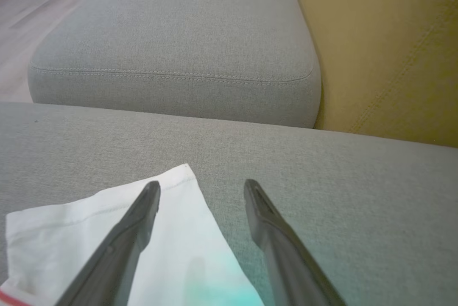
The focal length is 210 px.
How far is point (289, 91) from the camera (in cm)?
33.3
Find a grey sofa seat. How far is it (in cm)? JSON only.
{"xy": [212, 58], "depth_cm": 33.2}
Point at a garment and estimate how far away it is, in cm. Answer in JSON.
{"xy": [190, 274], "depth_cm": 12.5}
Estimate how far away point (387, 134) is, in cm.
30.4
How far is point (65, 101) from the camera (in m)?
0.38
